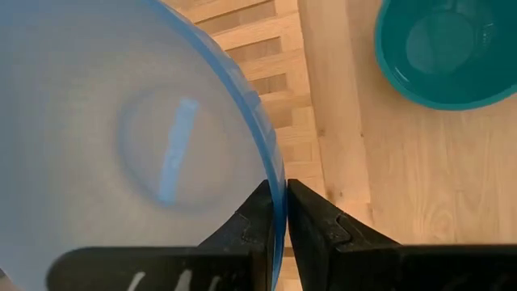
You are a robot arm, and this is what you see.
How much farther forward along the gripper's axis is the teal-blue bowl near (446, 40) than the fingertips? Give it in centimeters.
22.9 cm

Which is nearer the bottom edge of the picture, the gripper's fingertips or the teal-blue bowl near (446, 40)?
the gripper's fingertips

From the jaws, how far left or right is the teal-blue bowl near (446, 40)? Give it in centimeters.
20.4 cm to the right

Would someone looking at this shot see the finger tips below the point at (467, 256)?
no

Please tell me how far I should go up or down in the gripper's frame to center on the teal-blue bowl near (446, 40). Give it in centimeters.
7.1 cm up

